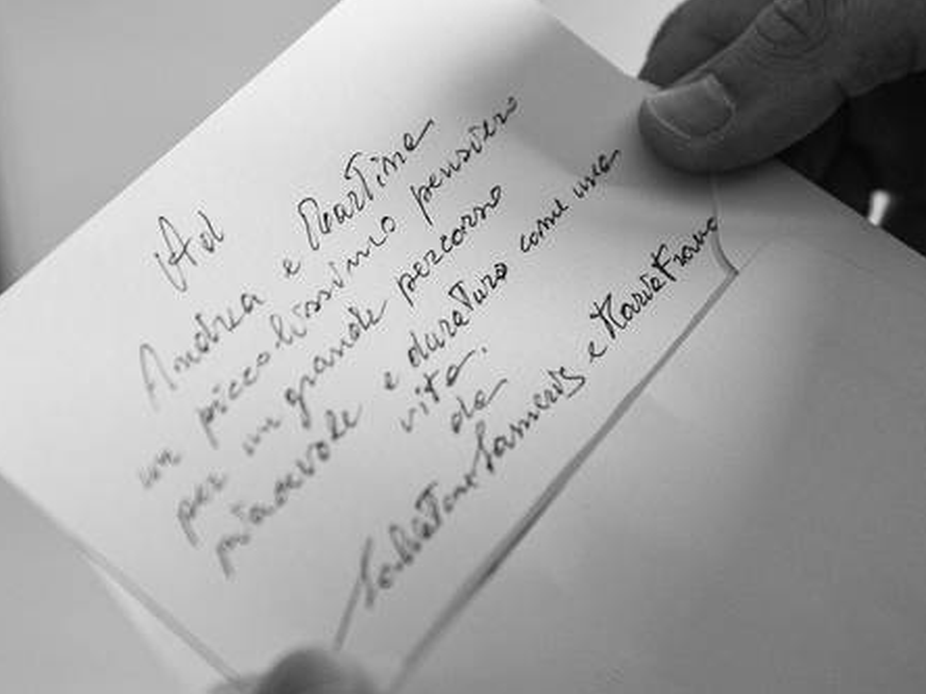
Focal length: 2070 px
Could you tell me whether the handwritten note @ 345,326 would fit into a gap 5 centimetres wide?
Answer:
No.
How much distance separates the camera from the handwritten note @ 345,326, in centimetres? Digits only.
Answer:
32.9
